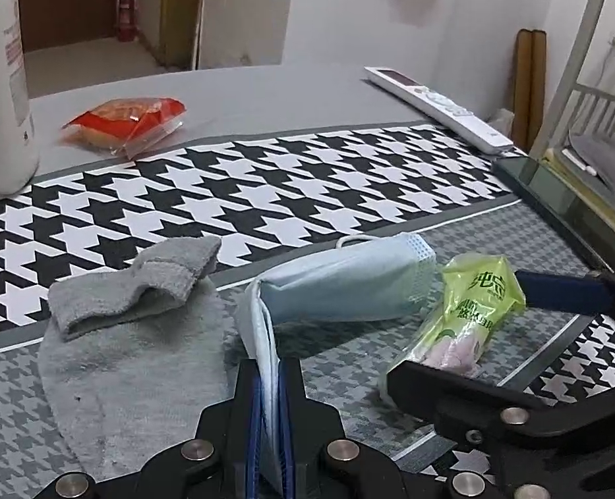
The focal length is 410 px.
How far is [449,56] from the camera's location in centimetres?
158.6

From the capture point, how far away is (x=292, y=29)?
117.1 centimetres

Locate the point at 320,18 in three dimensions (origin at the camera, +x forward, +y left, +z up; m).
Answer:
(1.181, -0.057, 0.761)

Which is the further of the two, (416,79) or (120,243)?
(416,79)

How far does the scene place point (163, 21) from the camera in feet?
7.334

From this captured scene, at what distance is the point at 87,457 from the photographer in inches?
4.43

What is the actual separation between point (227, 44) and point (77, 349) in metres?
1.705

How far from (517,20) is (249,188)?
212.1 cm

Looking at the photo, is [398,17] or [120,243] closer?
[120,243]

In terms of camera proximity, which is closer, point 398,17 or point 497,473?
point 497,473

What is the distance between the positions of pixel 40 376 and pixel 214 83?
12.81 inches

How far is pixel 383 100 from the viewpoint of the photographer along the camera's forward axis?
0.418 metres

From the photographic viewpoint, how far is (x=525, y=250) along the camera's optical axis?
26.2 cm

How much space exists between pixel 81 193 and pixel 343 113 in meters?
0.245

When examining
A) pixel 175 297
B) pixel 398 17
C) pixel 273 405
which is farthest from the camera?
pixel 398 17

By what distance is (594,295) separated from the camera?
155 mm

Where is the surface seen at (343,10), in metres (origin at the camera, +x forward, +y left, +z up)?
(1.199, -0.139, 0.805)

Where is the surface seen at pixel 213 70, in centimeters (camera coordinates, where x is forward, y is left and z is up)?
(40.0, 9.7, 19.4)

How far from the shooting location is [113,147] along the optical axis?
0.812 ft

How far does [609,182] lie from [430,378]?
1.482m

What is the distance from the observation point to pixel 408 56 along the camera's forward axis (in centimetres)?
147.1

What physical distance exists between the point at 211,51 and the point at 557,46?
1866mm

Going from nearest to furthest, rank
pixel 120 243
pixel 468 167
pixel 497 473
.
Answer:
pixel 497 473 < pixel 120 243 < pixel 468 167
